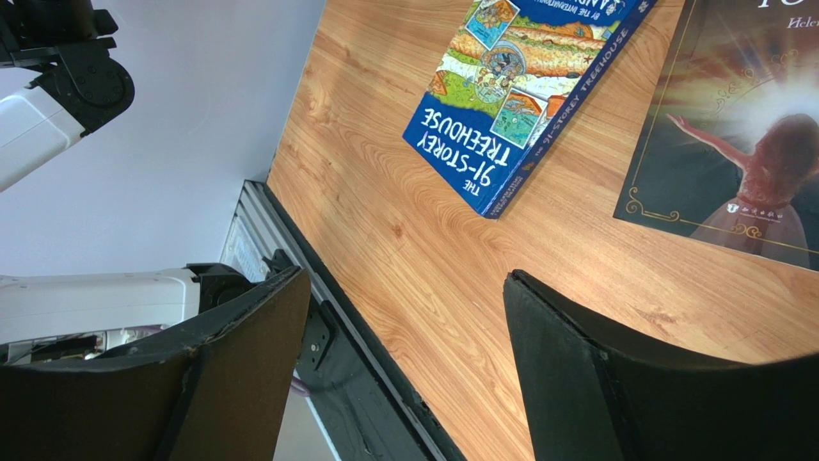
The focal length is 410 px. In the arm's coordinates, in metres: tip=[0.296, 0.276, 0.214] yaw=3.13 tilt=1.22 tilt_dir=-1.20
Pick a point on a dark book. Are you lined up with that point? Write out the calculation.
Dark book: at (720, 187)
Where the gripper would land if lowered straight down: (613, 287)
Gap right in the picture ≈ 0.069 m
Gap up in the picture ≈ 0.055 m
Picture right, in the arm's axes = (cos(yaw), sin(yaw)) = (cos(3.13), sin(3.13)) = (-1.000, 0.012)
Picture up, in the arm's axes = (-sin(yaw), cos(yaw)) = (-0.012, -1.000)
Move = gap right × picture right + gap up × picture up = 0.069 × (-1.000, 0.012) + 0.055 × (-0.012, -1.000) = (-0.070, -0.054) m
Target = tip + move = (0.296, 0.276) + (-0.070, -0.054) = (0.226, 0.222) m
Length of the move = √((-0.070)² + (-0.054)²) = 0.088 m
Lined up (within 0.02 m)? 0.088 ≥ 0.02, so no
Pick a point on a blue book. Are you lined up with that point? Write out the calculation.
Blue book: at (533, 50)
Where the gripper would land if lowered straight down: (613, 287)
Gap right in the picture ≈ -0.031 m
Gap up in the picture ≈ 0.183 m
Picture right, in the arm's axes = (cos(yaw), sin(yaw)) = (cos(3.13), sin(3.13)) = (-1.000, 0.012)
Picture up, in the arm's axes = (-sin(yaw), cos(yaw)) = (-0.012, -1.000)
Move = gap right × picture right + gap up × picture up = -0.031 × (-1.000, 0.012) + 0.183 × (-0.012, -1.000) = (0.029, -0.183) m
Target = tip + move = (0.296, 0.276) + (0.029, -0.183) = (0.325, 0.093) m
Length of the move = √(0.029² + (-0.183)²) = 0.185 m
Lined up (within 0.02 m)? 0.185 ≥ 0.02, so no
